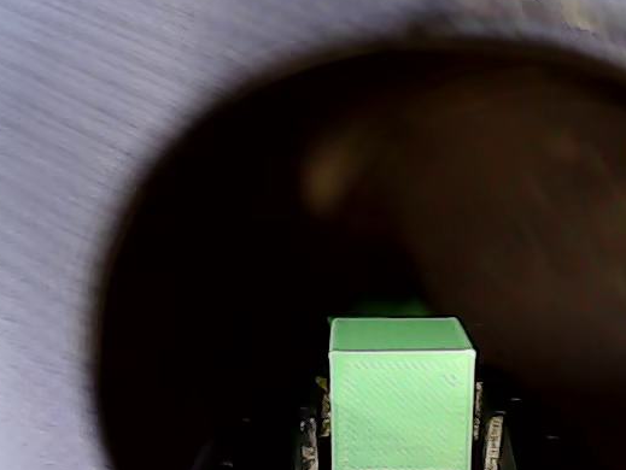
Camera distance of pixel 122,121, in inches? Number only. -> 8.3
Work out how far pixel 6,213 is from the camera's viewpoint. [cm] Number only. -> 22.5
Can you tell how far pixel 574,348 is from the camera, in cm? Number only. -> 18.3
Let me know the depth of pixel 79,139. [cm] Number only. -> 21.5
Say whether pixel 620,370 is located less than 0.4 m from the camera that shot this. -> Yes.
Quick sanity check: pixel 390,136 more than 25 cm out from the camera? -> No.
